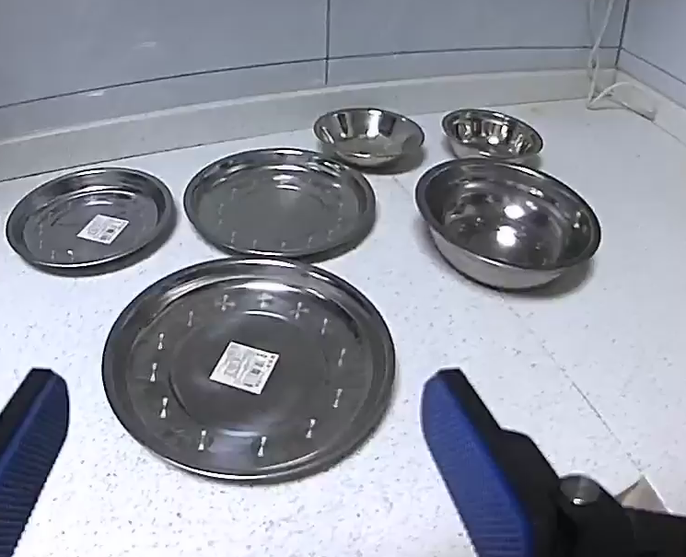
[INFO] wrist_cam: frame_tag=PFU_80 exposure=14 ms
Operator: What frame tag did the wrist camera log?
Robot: PFU_80
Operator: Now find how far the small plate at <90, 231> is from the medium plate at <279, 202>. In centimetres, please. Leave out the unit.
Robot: 19.5
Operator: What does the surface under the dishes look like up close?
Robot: White with small grey speckles
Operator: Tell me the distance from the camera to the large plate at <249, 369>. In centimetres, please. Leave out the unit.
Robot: 40.9
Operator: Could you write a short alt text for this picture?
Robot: Shiny metal plates and bowls are set out on a pale surface in front of a gripper with blue and black fingers.
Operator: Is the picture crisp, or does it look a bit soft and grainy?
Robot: A bit soft and grainy
